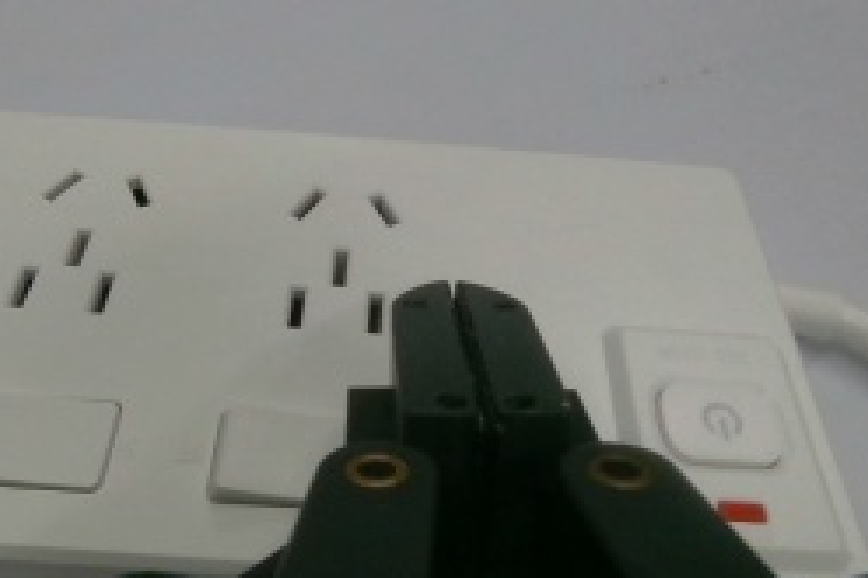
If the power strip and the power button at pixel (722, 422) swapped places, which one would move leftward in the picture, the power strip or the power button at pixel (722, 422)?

the power button

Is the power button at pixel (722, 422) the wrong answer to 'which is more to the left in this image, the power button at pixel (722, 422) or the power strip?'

yes

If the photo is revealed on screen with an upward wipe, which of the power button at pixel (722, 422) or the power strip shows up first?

the power button

